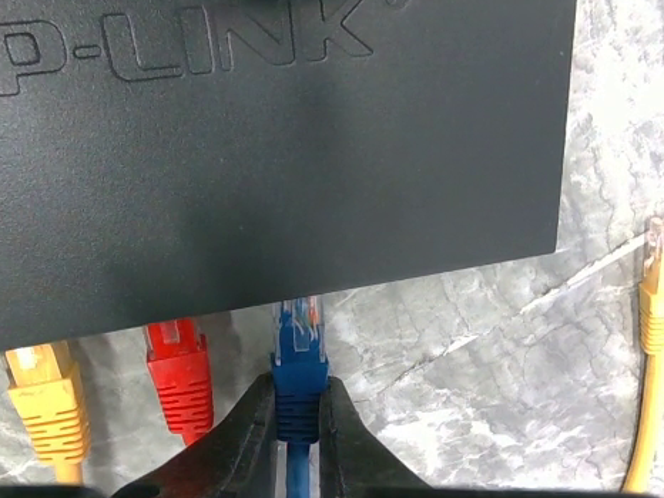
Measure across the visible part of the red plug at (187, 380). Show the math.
True span ≈ 1.3 cm
Endpoints: (155, 385), (210, 378)
Apparent span = √((210 - 155)² + (385 - 378)²) = 55 px
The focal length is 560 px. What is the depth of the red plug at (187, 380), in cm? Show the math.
Distance from the camera = focal length · true span / apparent span = 560 · 1.3 / 55 = 13.2 cm
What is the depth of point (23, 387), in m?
0.118
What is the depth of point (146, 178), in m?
0.100
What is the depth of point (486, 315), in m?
0.158
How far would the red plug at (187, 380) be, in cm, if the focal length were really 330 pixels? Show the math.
Distance from the camera = focal length · true span / apparent span = 330 · 1.3 / 55 = 7.8 cm
